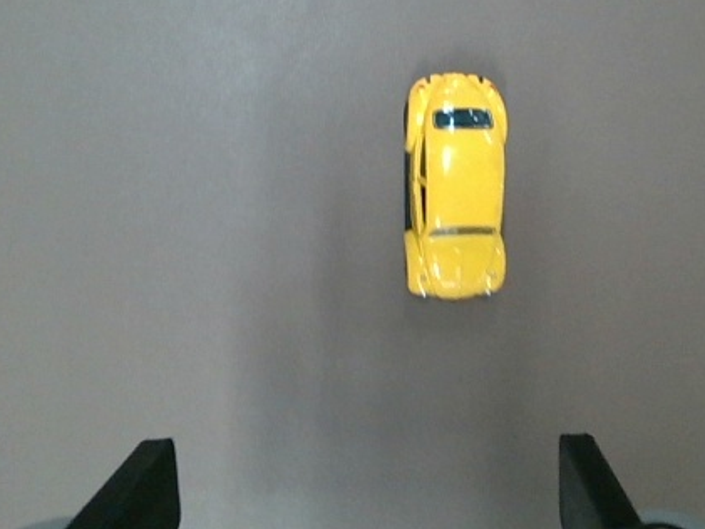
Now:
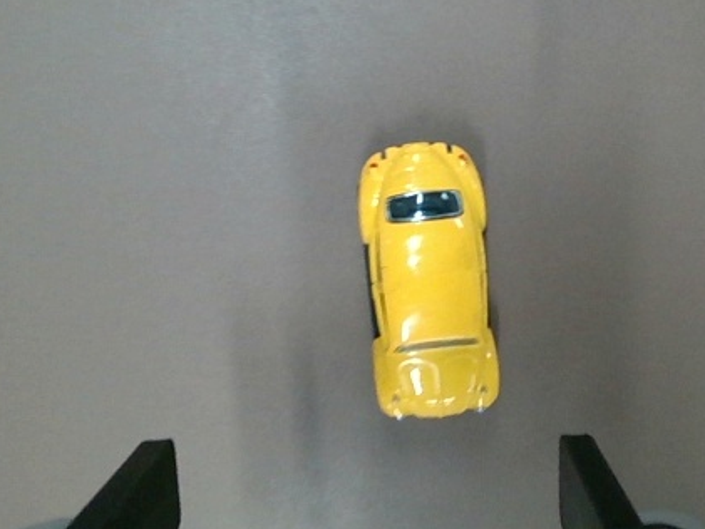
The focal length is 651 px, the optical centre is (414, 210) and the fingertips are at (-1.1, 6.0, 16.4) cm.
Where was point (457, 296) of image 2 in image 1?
[481, 195]
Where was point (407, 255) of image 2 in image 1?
[444, 157]
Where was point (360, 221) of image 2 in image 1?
[408, 129]
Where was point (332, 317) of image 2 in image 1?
[368, 214]
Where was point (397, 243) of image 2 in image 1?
[438, 146]
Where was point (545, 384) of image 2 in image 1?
[539, 280]
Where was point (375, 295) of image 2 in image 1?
[416, 190]
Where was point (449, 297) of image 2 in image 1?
[474, 195]
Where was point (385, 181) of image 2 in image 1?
[431, 99]
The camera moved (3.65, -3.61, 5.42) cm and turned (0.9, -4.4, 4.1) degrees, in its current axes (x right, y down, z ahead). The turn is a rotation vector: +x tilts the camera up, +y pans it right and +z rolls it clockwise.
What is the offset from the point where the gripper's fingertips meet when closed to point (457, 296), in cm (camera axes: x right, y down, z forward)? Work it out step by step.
In image 1: (481, 195)
Lens distortion: small
Corrected for the turn = (481, 195) rotated by (-0.9, 4.4, -4.1) degrees = (531, 199)
Parallax in y = 199 − 296 = -97 px
Pixels from centre = 199 − 210 = -11 px
Depth = (focal length × move down − pixels from centre × move ahead) / parallax = (651 × (-3.61) − (-11) × 5.42) / (-97) = (-2350.11 − (-59.62)) / (-97) = -2290.49 / (-97) = 23.6 cm
Right of the camera = (x − centre x) × depth / focal length = (457 − 414) × 23.6 / 651 = 1.6 cm
Down from the camera = (y − centre y) × depth / focal length = (296 − 210) × 23.6 / 651 = 3.1 cm
From the fingertips = (right, down, depth) − fingertips = (1.6, 3.1, 23.6) − (-1.1, 6.0, 16.4) = (2.7, -2.9, 7.2) cm
If I closed now, would that point be between the fingertips? no
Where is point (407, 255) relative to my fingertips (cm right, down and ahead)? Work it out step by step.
In image 1: (444, 157)
Lens distortion: small
Corrected for the turn = (444, 157) rotated by (-0.9, 4.4, -4.1) degrees = (491, 163)
Parallax in y = 163 − 255 = -92 px
Pixels from centre = 163 − 210 = -47 px
Depth = (focal length × move down − pixels from centre × move ahead) / parallax = (651 × (-3.61) − (-47) × 5.42) / (-92) = (-2350.11 − (-254.74)) / (-92) = -2095.37 / (-92) = 22.8 cm
Right of the camera = (x − centre x) × depth / focal length = (407 − 414) × 22.8 / 651 = -0.2 cm
Down from the camera = (y − centre y) × depth / focal length = (255 − 210) × 22.8 / 651 = 1.6 cm
From the fingertips = (right, down, depth) − fingertips = (-0.2, 1.6, 22.8) − (-1.1, 6.0, 16.4) = (0.9, -4.4, 6.4) cm
If I closed now, would that point be between the fingertips? no
